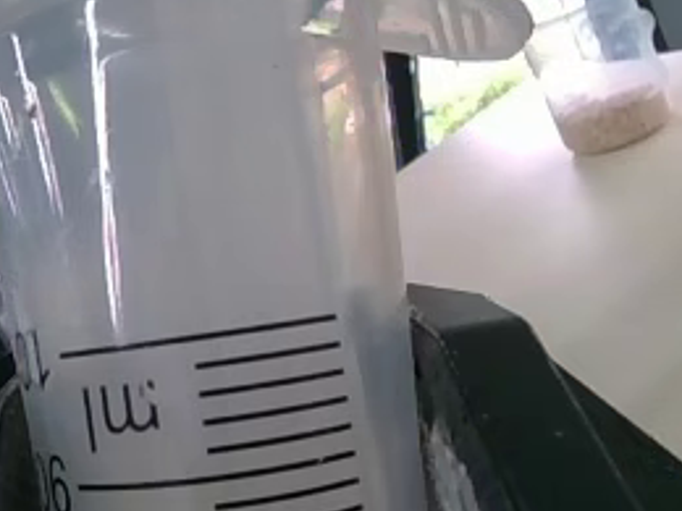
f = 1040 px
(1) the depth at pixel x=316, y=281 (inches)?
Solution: 3.1 inches
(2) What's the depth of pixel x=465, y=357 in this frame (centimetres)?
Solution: 8.0 centimetres
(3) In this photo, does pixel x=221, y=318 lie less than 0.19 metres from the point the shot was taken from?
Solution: yep
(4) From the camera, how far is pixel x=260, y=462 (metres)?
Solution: 0.076 metres
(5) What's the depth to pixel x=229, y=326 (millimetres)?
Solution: 76 millimetres
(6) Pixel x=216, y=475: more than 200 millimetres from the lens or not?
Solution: nope
